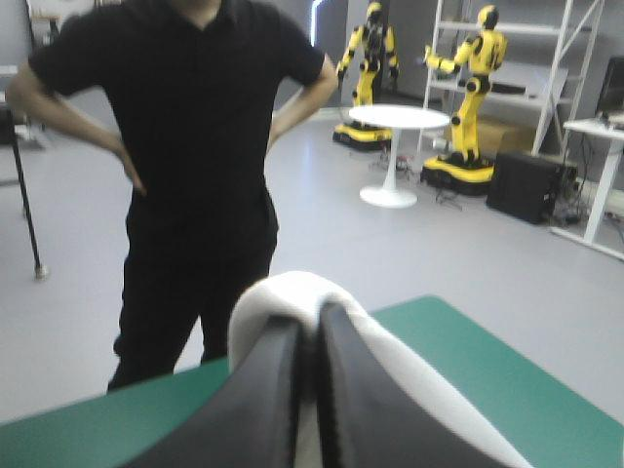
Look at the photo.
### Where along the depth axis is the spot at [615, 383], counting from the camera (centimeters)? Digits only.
215

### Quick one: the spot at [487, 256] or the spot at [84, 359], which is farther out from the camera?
spot at [487, 256]

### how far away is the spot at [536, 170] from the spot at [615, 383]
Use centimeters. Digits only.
175

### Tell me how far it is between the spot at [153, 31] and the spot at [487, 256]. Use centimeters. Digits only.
277

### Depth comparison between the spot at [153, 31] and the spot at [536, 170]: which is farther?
spot at [536, 170]

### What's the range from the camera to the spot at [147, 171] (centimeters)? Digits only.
103

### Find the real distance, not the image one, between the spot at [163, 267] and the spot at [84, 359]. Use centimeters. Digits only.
138

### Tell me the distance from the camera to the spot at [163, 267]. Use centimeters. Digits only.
113

